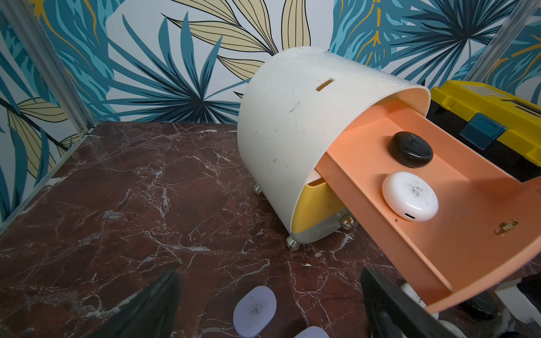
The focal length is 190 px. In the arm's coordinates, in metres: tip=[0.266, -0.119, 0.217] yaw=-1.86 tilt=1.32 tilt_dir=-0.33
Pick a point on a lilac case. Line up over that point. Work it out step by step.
Lilac case: at (254, 310)
Where the gripper would land: below the picture
Offset right in the picture ~ 0.009 m
Offset up in the picture ~ 0.030 m
Picture right, in the arm's axes = (cos(yaw), sin(yaw)) = (cos(-1.86), sin(-1.86)) = (-0.285, -0.958)
Picture up, in the arm's axes = (-sin(yaw), cos(yaw)) = (0.958, -0.285)
Move = offset right * picture right + offset up * picture up = 0.009 * (-0.285, -0.958) + 0.030 * (0.958, -0.285) = (0.026, -0.017) m
Goal = tip + move = (0.266, -0.119) + (0.026, -0.017) = (0.292, -0.136) m
Length of the move = sqrt(0.026**2 + (-0.017)**2) = 0.031 m
Lined up to begin with (within 0.02 m)? 0.031 >= 0.02, so no
